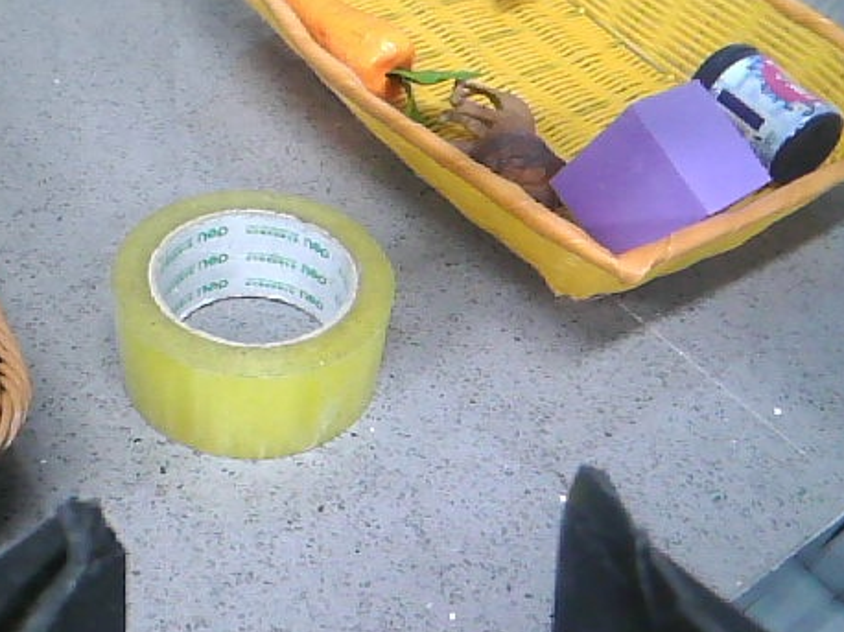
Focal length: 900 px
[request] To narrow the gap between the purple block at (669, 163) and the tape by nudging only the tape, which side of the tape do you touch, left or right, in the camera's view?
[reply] Left
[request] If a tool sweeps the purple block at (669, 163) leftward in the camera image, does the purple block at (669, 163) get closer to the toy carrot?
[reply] Yes
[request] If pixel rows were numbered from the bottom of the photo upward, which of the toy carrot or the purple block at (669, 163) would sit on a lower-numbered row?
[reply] The purple block
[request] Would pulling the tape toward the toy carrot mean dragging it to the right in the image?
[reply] Yes
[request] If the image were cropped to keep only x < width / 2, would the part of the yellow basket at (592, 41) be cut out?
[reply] Yes
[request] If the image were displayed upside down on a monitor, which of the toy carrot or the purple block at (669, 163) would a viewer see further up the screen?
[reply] The purple block
